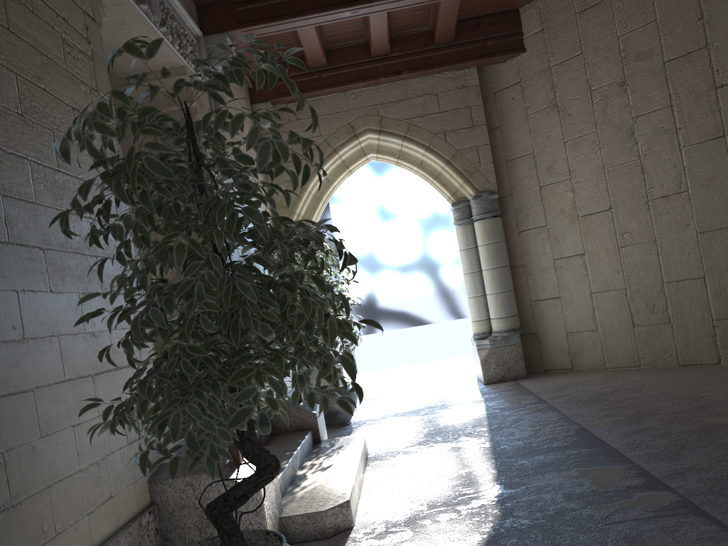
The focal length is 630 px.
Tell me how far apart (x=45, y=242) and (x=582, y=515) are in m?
2.06

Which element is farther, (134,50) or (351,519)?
(351,519)

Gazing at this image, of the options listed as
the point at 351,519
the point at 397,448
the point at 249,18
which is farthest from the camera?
the point at 249,18

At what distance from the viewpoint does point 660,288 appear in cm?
509

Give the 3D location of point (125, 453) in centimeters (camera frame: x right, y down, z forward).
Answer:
(-84, 53, 221)

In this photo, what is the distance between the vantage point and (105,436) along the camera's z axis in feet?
6.86

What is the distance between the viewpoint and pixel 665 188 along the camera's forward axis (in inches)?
196

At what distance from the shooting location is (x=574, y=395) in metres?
4.60

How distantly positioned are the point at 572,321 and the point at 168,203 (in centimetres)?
470

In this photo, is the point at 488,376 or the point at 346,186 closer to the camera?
the point at 488,376

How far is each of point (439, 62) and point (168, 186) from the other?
4.78 m

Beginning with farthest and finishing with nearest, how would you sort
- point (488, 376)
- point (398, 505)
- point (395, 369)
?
1. point (395, 369)
2. point (488, 376)
3. point (398, 505)

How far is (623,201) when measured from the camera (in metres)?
5.22

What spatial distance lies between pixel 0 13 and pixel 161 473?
163cm

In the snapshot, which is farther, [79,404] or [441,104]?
[441,104]

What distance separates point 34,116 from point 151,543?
1.50 m

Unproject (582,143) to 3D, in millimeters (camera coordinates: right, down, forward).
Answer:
(1883, -1364, 5425)

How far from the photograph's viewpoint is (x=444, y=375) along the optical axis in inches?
279

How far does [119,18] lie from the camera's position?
318 cm

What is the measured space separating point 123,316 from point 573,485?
202cm

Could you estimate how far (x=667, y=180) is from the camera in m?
4.95

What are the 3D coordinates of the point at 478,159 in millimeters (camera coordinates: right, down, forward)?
(1064, -1331, 5871)

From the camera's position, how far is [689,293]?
16.2 ft
